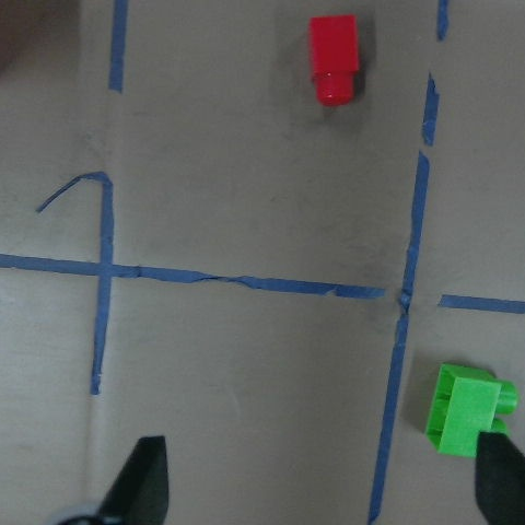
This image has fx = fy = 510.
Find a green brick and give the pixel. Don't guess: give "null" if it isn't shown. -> x=466, y=411
